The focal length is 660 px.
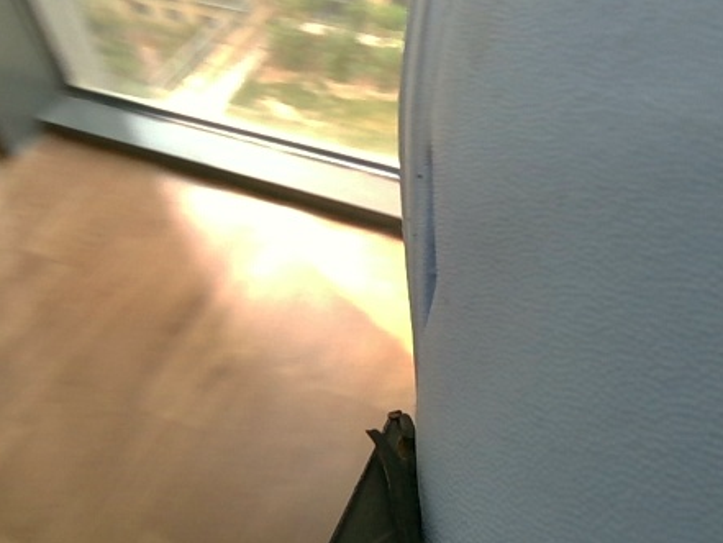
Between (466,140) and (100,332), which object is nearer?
(466,140)

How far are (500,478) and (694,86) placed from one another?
0.044m

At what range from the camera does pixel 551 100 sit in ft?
0.225

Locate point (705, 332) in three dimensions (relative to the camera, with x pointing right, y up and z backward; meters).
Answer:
(0.032, -0.006, -0.060)

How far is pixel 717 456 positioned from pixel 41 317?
1123 millimetres

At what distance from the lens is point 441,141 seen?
3.19 inches

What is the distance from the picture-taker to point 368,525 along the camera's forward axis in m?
0.072

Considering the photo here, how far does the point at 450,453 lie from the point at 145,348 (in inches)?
38.75

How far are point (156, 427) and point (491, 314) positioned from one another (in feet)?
3.002

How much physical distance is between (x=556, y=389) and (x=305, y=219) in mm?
1143

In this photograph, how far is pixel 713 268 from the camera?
2.39 inches

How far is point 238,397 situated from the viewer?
936 millimetres

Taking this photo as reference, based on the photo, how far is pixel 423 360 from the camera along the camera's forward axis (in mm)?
86

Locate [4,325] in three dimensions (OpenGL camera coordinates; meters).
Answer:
(-0.567, -0.086, -1.032)

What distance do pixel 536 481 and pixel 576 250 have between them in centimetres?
2.4

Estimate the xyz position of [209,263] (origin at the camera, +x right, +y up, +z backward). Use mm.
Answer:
(-260, 13, -1119)

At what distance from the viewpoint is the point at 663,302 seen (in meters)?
0.062

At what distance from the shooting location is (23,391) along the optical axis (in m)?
0.955

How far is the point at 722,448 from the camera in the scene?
0.195ft

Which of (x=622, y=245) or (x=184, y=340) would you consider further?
(x=184, y=340)
